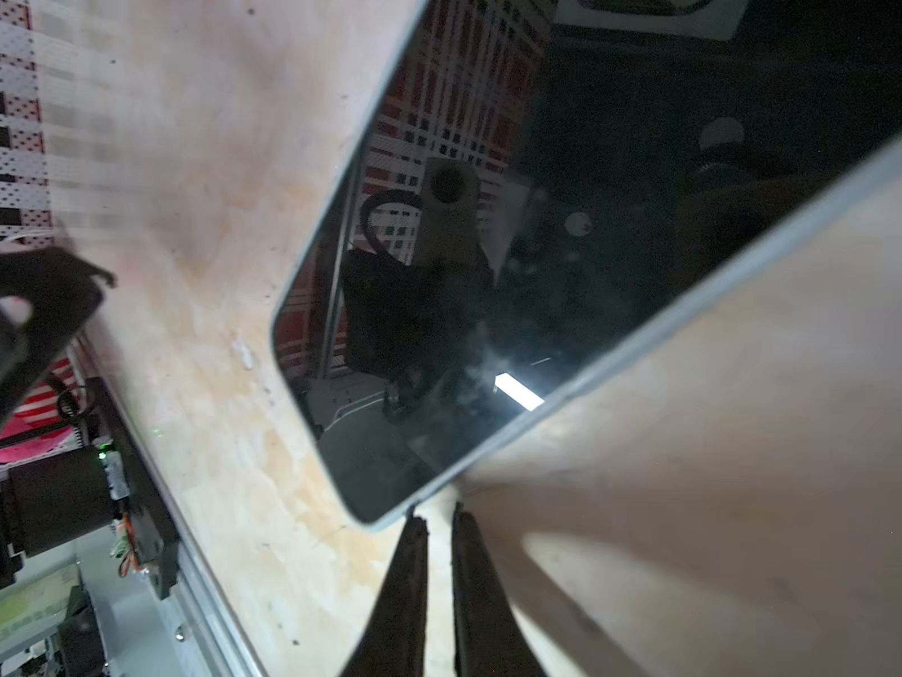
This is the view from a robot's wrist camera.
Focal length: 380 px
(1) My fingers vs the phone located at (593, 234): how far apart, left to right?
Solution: 28 millimeters to the right
